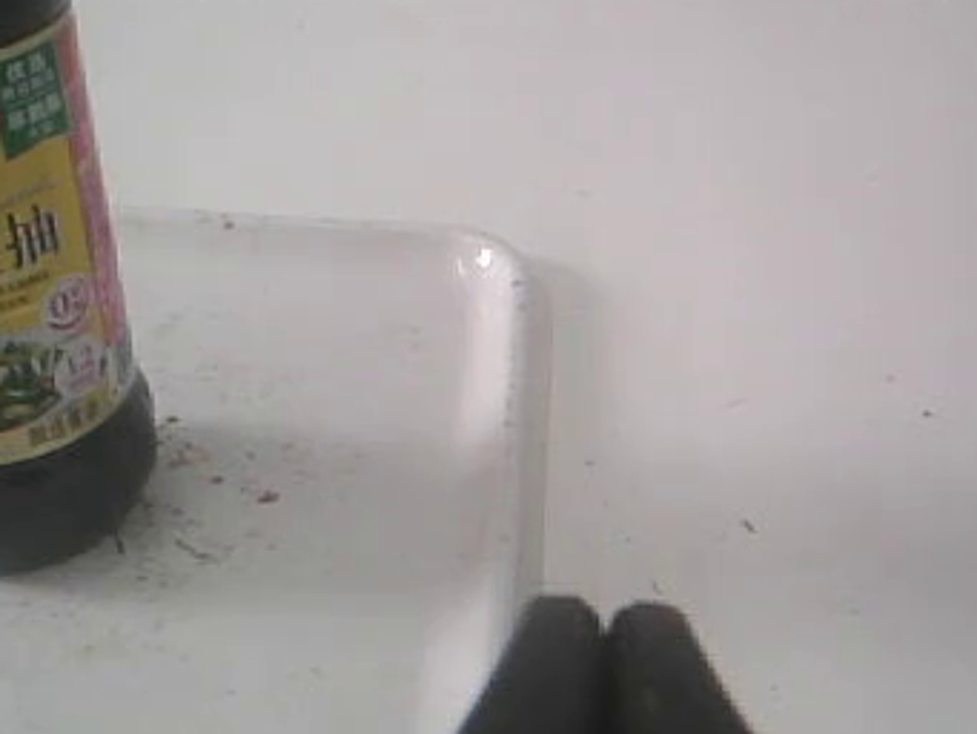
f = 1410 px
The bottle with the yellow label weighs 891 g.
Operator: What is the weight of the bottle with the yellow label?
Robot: The bottle weighs 891 g.
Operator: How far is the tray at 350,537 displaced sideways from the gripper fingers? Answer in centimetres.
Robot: 6.1 centimetres left.
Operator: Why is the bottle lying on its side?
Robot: The bottle isn't lying on its side; it is standing upright.
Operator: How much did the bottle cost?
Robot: I can't tell the bottle's price from the photo.
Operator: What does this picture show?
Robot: A dark bottle with a colourful label stands on a clear or white tray on a white surface scattered with small specks, with two dark gripper fingers at the bottom edge.
